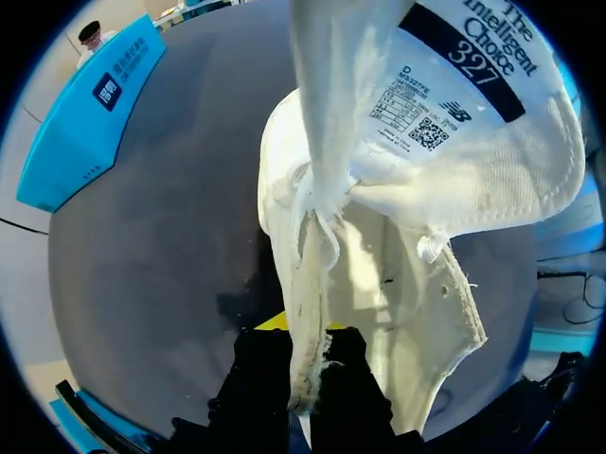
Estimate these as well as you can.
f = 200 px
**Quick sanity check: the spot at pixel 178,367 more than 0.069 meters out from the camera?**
Yes

